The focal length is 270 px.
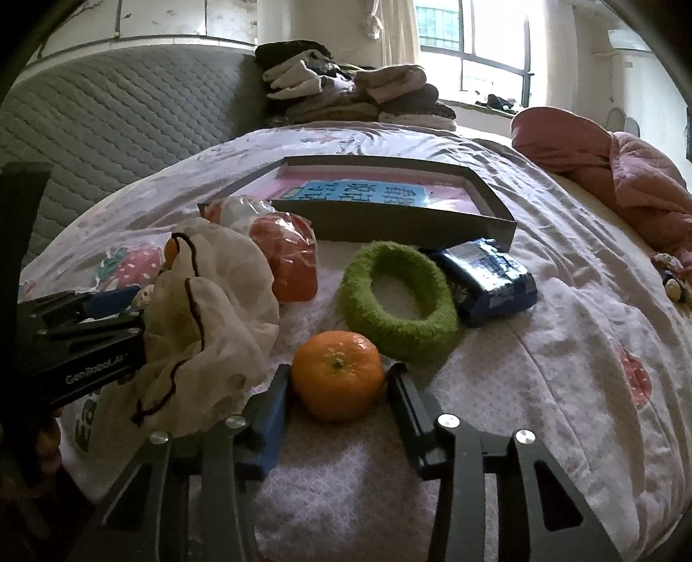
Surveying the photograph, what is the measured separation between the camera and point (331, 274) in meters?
0.180

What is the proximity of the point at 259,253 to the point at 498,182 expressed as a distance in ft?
1.500

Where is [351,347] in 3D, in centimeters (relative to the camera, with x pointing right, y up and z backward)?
(0.3, -1.8, -10.5)

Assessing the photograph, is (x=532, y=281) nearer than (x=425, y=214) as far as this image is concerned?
Yes

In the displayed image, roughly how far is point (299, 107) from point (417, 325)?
1.450m

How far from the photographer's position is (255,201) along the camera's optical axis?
0.616ft

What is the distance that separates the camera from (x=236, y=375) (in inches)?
3.31

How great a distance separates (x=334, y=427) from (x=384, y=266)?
0.100 meters

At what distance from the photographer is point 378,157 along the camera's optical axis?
0.367 meters

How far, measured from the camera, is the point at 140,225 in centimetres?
29.6

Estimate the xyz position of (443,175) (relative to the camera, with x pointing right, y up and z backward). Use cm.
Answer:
(15.4, 19.5, -35.4)

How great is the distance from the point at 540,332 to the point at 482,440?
0.104 meters

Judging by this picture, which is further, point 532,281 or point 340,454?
point 532,281

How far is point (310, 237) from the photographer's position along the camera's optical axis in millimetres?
148

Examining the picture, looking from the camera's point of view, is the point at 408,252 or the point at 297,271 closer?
the point at 297,271

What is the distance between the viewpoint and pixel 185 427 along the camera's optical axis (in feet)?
0.268

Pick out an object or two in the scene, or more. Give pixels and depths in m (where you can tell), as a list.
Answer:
- bed [562, 346]: 0.120 m
- blue packet [489, 277]: 0.140 m
- green fuzzy ring [400, 303]
- orange [337, 374]: 0.099 m
- shallow grey box [411, 225]: 0.199 m

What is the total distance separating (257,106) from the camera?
3.481 feet
